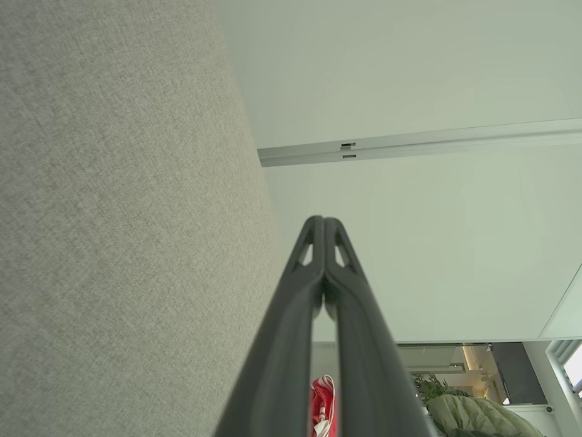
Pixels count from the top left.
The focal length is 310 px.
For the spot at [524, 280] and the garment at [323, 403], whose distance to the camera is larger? The spot at [524, 280].
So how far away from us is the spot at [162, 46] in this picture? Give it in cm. 21.9 cm.
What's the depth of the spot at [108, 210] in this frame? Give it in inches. 6.8 in.
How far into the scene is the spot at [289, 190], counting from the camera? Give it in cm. 86.7 cm.
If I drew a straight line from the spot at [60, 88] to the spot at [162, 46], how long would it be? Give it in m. 0.096 m.
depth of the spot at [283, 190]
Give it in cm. 86.9 cm.
